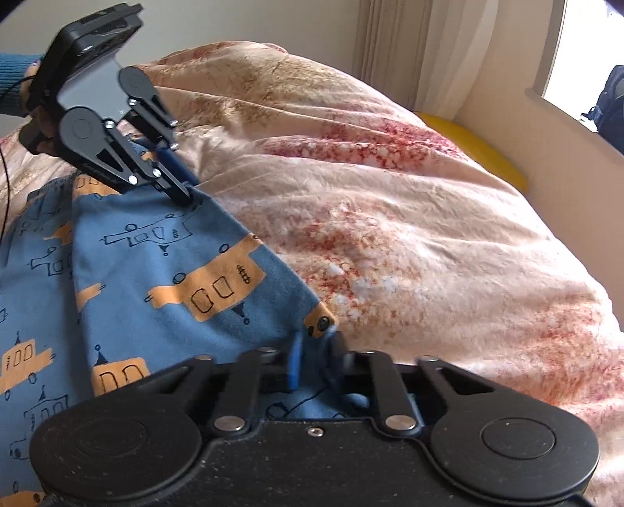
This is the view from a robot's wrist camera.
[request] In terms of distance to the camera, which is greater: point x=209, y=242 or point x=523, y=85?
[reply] point x=523, y=85
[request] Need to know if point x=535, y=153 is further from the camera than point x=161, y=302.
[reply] yes
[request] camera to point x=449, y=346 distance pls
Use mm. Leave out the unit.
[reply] 163
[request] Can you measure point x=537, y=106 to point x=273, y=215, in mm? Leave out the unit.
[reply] 1479
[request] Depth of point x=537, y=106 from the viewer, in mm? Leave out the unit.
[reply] 947
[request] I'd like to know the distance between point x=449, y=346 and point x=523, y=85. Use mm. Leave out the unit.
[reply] 1536
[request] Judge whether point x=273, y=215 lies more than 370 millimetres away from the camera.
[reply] no
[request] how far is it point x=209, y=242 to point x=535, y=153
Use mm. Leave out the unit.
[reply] 1511
